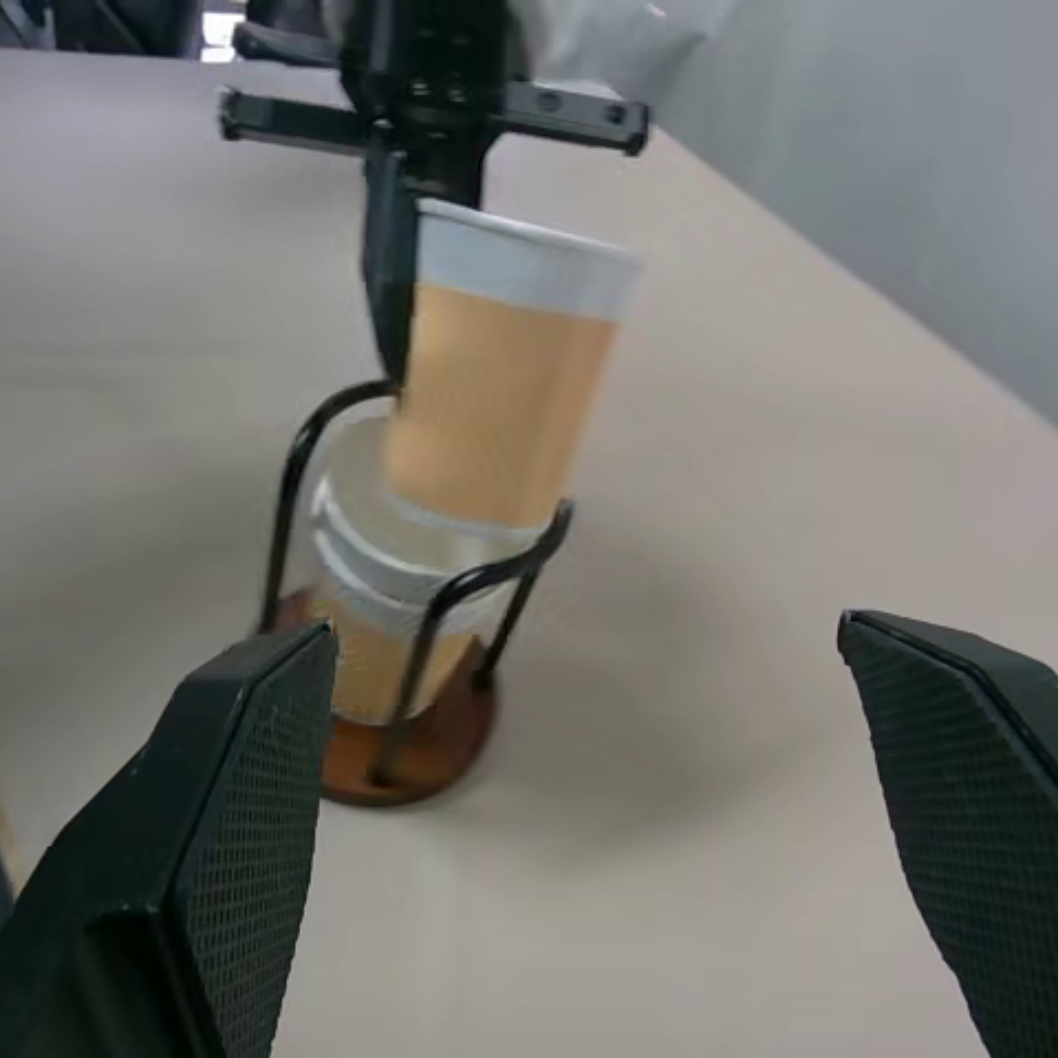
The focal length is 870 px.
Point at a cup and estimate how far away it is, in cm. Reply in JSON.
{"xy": [519, 303], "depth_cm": 21.7}
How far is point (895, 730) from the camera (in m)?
0.09
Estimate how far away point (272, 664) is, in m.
0.09
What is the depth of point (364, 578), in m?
0.27
